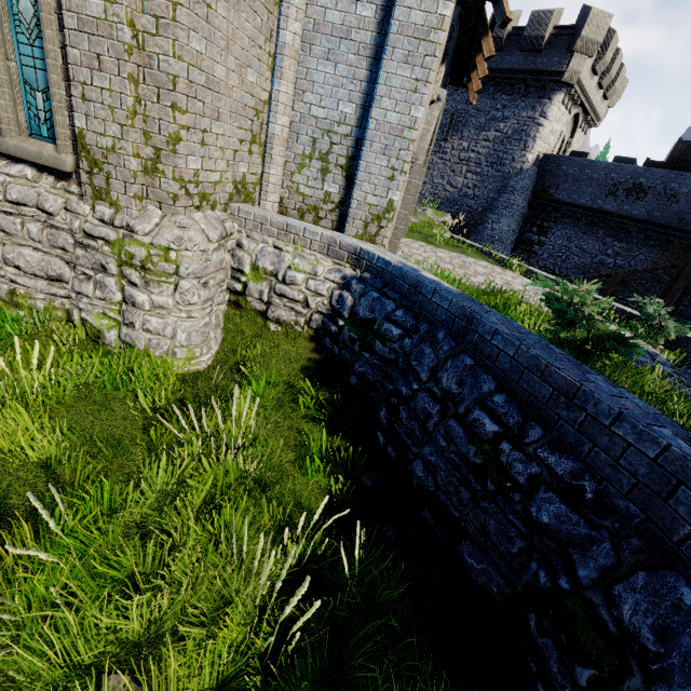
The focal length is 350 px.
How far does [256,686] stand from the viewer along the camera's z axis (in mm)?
2783

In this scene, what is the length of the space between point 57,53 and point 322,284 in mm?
4879

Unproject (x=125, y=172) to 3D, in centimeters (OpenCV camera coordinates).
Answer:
(-326, -257, 512)

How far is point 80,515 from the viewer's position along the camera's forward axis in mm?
3420

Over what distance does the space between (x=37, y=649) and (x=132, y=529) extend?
3.62ft

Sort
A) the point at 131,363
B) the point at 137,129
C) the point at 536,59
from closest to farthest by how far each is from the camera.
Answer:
the point at 137,129 < the point at 131,363 < the point at 536,59

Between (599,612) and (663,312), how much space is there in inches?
366

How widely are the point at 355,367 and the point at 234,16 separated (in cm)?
568

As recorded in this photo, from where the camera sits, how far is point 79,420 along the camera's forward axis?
4.64 metres

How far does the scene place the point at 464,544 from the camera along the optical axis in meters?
3.59

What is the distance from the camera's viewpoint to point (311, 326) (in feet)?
20.4

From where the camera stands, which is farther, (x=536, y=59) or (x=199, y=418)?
(x=536, y=59)

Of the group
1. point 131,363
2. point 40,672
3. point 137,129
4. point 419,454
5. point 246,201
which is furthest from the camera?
point 246,201

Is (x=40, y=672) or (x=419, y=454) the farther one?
(x=419, y=454)

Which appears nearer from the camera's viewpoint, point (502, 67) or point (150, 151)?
point (150, 151)

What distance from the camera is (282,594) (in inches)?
134

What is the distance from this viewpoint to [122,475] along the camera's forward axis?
155 inches

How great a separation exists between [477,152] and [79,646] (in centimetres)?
2957

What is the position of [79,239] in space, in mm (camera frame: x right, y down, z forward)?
(-4288, -1713, 5566)

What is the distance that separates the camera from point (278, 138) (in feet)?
23.6

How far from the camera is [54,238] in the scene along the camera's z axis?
570 cm

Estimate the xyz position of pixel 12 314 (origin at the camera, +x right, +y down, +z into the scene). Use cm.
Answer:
(-604, -56, 627)

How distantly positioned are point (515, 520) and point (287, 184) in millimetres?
7532
